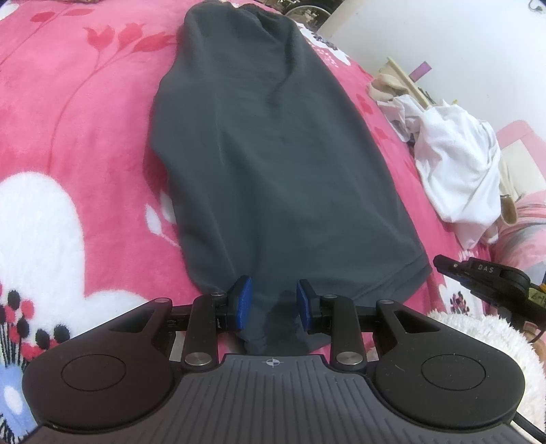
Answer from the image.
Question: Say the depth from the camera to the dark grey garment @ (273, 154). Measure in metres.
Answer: approx. 0.205 m

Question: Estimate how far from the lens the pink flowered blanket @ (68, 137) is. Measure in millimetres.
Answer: approx. 130 mm

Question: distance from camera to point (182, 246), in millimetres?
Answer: approx. 147 mm

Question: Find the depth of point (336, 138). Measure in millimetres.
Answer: approx. 275 mm

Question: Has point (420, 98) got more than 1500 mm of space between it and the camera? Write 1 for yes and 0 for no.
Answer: 0

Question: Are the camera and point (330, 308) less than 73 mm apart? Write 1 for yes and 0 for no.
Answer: 0

